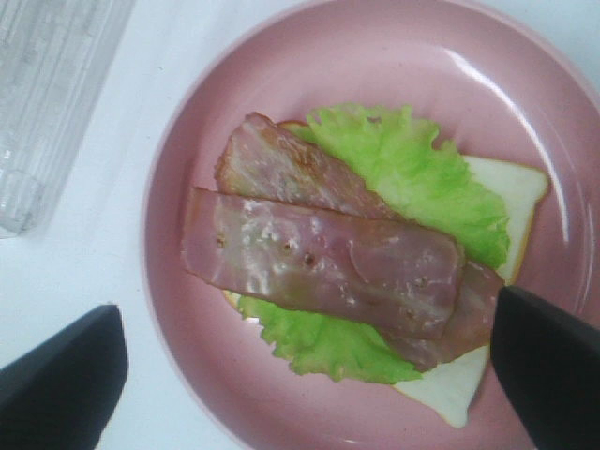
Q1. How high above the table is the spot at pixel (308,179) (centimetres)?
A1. It's 3.2 cm up.

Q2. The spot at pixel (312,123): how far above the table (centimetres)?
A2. It's 3.0 cm up.

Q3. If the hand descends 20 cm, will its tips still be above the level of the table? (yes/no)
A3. No

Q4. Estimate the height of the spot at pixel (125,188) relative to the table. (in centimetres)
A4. Its height is 0.0 cm.

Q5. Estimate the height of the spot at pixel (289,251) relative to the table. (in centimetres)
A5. Its height is 3.6 cm.

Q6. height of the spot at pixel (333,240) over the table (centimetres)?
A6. Its height is 3.2 cm.

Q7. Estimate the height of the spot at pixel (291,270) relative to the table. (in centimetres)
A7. It's 3.7 cm up.

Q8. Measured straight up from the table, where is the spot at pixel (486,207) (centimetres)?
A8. Its height is 2.5 cm.

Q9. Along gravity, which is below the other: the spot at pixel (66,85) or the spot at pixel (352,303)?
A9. The spot at pixel (66,85) is lower.

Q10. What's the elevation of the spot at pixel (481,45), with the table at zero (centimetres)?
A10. It's 1.8 cm up.

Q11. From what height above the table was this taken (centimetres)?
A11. The camera is at 22.7 cm.

